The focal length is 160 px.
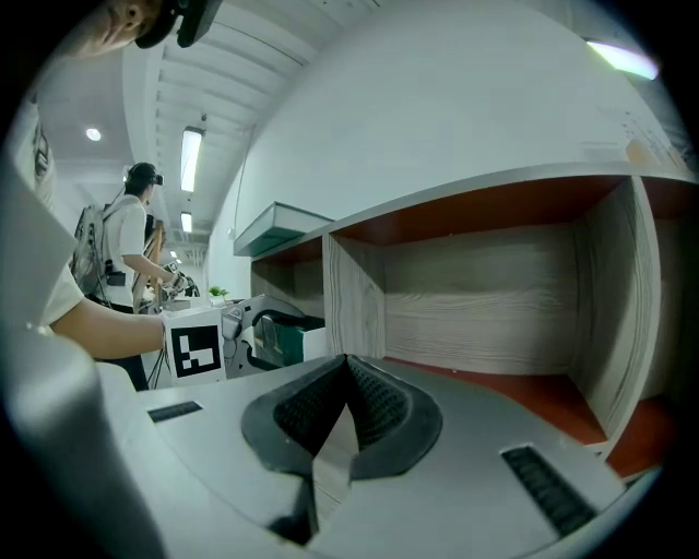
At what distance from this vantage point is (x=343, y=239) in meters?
0.222

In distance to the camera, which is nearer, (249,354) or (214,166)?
(249,354)

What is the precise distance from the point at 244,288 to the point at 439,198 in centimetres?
111.7

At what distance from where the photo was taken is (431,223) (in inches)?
6.91

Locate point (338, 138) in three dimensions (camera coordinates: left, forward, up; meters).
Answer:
(0.032, 0.395, 0.402)

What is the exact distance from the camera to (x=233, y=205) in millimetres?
1385

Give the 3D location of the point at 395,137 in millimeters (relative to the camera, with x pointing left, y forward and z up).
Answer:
(-97, 277, 292)

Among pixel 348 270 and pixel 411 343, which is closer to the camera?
pixel 348 270

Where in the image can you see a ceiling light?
[191, 159]

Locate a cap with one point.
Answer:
(140, 171)

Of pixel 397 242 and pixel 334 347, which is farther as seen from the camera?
pixel 397 242

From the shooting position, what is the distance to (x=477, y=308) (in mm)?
199

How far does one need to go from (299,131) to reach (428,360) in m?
0.901

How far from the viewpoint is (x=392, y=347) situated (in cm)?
29.0

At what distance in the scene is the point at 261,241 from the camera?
0.868ft

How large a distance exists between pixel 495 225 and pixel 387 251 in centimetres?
17.6

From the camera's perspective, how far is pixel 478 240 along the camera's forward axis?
0.647 ft

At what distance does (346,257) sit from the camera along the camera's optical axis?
22.6 cm

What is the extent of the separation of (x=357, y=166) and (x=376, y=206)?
0.872 feet
